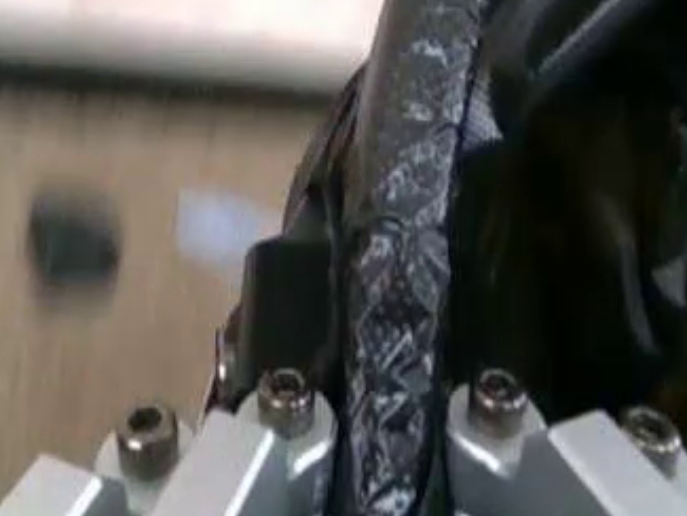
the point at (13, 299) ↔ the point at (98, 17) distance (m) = 0.145
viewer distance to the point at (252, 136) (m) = 0.554
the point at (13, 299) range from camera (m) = 0.409
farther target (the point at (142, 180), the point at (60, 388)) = point at (142, 180)
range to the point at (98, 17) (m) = 0.429
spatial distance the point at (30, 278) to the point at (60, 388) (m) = 0.058
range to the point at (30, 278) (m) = 0.419
